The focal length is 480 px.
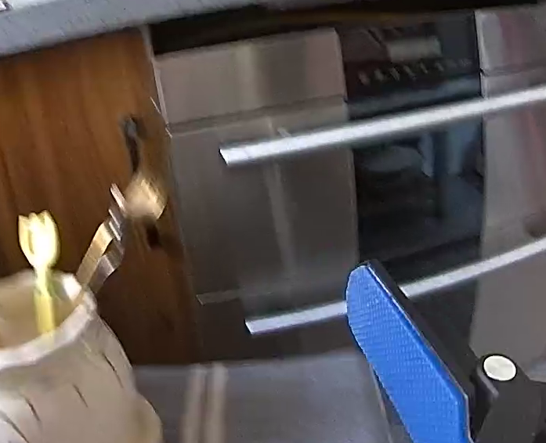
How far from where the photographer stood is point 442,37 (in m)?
0.517

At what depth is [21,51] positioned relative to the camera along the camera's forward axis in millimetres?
429

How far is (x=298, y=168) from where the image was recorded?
0.538 metres

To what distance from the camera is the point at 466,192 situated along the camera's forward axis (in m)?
0.601

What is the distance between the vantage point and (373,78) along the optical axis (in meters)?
0.518

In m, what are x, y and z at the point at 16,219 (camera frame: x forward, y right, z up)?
(0.499, -0.291, -0.005)

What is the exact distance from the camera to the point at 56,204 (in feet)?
1.644

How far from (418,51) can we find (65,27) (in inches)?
15.31

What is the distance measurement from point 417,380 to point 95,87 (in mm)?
461

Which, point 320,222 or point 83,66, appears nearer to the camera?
point 83,66

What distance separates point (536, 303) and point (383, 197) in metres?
0.382

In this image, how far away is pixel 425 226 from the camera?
0.607 metres

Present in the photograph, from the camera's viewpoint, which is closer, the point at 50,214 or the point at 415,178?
the point at 50,214

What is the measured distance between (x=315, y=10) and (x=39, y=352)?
540 mm

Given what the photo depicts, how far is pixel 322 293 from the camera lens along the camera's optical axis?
612mm

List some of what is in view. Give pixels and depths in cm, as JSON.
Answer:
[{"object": "holder", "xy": [53, 399], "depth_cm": 19.3}]

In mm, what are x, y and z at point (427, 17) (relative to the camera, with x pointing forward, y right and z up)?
(507, 191, 223)

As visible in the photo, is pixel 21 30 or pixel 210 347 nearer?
pixel 21 30
